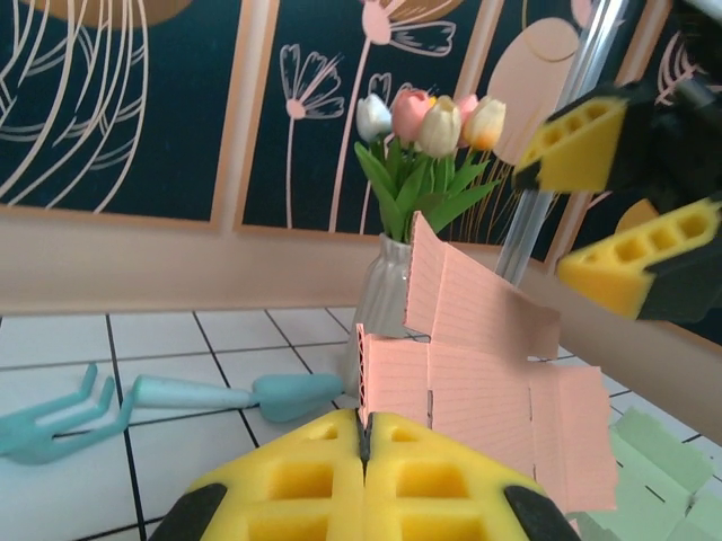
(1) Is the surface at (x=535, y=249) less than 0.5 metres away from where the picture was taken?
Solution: No
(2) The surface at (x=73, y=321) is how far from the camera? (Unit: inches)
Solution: 19.5 inches
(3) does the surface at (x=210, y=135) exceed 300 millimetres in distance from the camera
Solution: Yes
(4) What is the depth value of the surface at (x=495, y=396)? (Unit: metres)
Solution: 0.197 metres
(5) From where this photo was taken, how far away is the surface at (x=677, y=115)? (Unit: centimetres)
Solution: 22.4 centimetres
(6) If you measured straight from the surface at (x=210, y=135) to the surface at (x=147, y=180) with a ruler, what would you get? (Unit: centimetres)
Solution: 9.3 centimetres
